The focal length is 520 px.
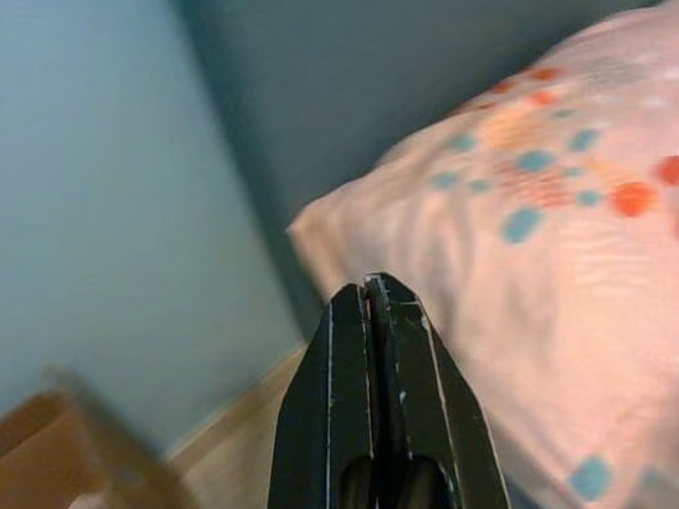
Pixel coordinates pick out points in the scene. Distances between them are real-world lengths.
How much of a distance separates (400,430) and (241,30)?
1.336ft

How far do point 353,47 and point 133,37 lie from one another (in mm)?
198

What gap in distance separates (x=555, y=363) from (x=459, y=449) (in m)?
0.364

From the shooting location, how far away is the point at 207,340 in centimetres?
77.7

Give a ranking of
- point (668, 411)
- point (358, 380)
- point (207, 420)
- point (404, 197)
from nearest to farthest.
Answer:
point (358, 380), point (668, 411), point (404, 197), point (207, 420)

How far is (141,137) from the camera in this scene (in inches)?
20.35

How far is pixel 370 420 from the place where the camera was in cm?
7.2

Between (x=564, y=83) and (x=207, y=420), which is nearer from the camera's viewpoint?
(x=564, y=83)

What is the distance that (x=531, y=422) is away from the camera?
397 mm

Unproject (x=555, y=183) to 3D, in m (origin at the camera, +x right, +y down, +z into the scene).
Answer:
(0.186, -0.061, 0.459)

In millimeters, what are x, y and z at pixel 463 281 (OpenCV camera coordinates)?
(102, 23, 442)

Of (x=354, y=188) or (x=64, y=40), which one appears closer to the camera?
(x=64, y=40)

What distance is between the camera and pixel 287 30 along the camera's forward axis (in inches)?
17.33

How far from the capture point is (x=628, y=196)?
1.442 ft

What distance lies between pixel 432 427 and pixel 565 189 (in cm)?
43.1

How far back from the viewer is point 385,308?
89 mm

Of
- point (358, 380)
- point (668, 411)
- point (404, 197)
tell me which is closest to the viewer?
point (358, 380)

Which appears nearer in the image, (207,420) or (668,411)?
(668,411)

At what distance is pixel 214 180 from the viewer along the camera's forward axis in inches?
24.03

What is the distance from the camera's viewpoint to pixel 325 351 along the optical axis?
8.3 cm

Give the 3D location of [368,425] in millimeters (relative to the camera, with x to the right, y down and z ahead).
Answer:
(4, 23, 71)

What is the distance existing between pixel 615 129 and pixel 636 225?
105mm

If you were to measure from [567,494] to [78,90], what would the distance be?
50.4 cm
